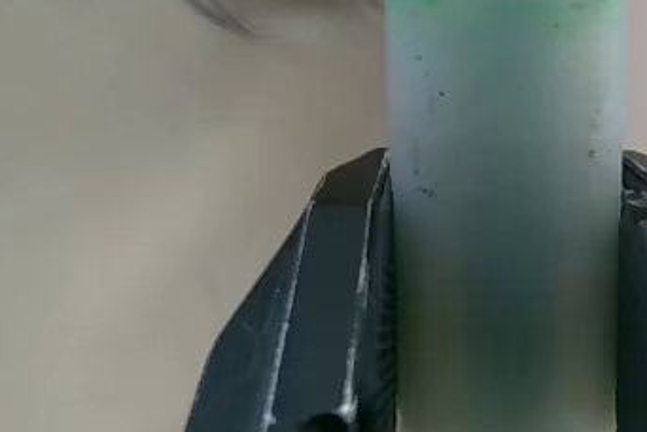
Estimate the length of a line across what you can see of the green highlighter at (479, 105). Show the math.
Real span ≈ 2.4 cm
Edge pixels: (390, 106), (621, 105)
Span in pixels = √((621 - 390)² + (106 - 105)²) = 231 px
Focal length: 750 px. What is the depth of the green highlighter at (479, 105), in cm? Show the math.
Distance = focal length × real span / span in pixels = 750 × 2.4 / 231 = 7.8 cm
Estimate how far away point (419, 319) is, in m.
0.079
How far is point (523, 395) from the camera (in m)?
0.077
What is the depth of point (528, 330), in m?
0.076
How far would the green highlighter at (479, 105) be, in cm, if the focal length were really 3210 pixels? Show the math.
Distance = focal length × real span / span in pixels = 3210 × 2.4 / 231 = 33.4 cm
